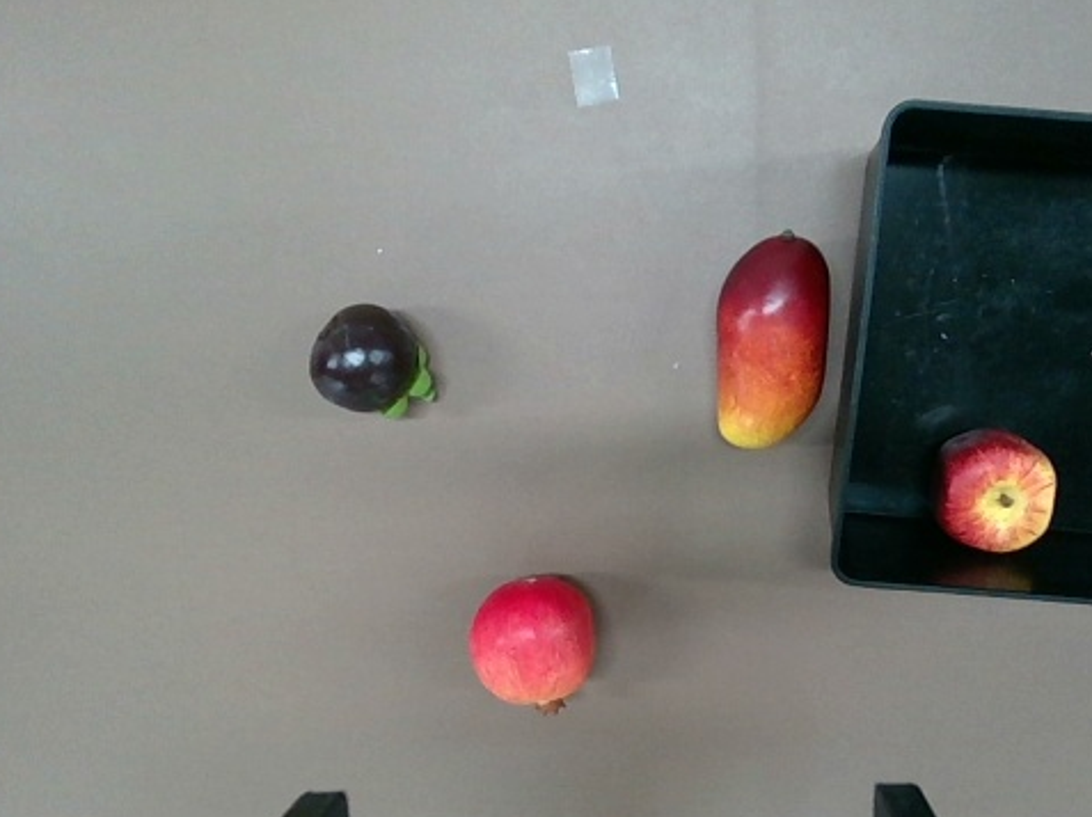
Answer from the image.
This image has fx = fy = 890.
From where the picture was taken, the box near 1049,257 is about 51.6 centimetres away.
A grasp on the apple near 994,474 requires a jaw opening of about 6.3 centimetres.
From the image, the width of the pomegranate near 532,644 is estimated at 7.5 centimetres.
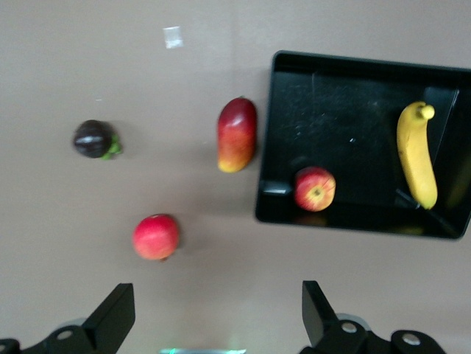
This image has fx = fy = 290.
From where the picture was taken, the elongated fruit near 413,144 is about 44.4 centimetres away.
